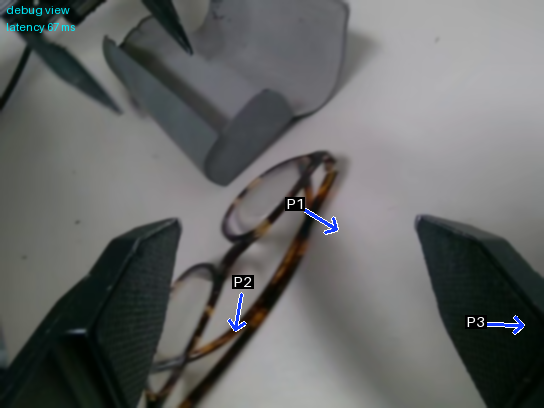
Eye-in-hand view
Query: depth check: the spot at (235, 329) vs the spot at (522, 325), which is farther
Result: The spot at (235, 329)
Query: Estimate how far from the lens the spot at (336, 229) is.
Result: 14.6 cm
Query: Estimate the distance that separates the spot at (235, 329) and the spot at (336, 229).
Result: 6.0 cm
